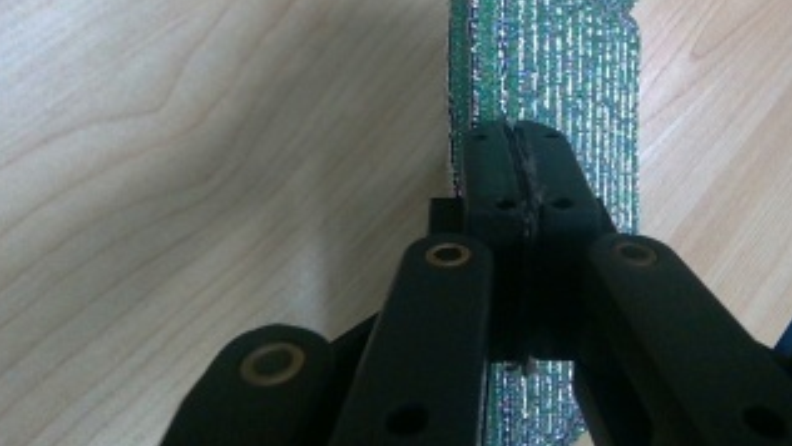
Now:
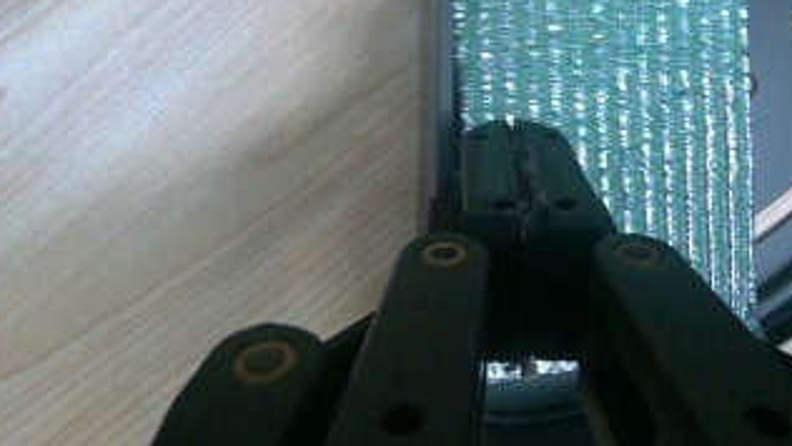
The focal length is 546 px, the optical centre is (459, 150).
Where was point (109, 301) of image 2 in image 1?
out of view
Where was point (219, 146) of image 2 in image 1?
out of view
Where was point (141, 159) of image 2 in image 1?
out of view
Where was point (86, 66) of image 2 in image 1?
out of view
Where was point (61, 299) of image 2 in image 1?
out of view
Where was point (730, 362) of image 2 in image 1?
on the gripper
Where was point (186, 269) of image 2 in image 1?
out of view
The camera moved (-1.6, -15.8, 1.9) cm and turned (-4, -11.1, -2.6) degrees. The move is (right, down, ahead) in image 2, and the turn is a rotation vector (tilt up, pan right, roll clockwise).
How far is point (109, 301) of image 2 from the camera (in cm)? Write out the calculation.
Match in image 1: out of view, so can't triangulate
Estimated depth ≈ 14.2 cm
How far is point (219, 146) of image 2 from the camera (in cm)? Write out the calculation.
Match in image 1: out of view, so can't triangulate
Estimated depth ≈ 14.5 cm
